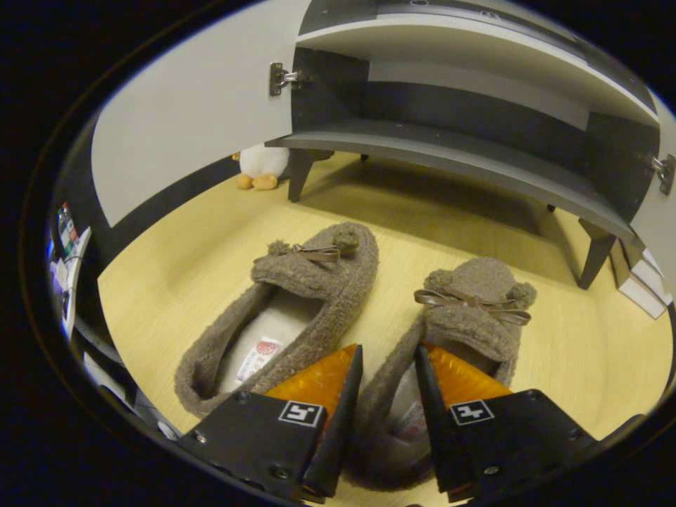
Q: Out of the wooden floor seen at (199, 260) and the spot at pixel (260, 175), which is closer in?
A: The closer one is the wooden floor seen at (199, 260).
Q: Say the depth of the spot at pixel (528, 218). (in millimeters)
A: Somewhere near 291 mm.
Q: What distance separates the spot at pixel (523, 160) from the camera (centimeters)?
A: Its depth is about 19.9 cm.
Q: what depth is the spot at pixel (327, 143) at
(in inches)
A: I'd say 9.0 in.
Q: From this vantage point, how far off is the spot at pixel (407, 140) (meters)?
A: About 0.219 m from the camera.
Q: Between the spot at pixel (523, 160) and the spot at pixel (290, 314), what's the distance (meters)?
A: Estimated: 0.339 m.
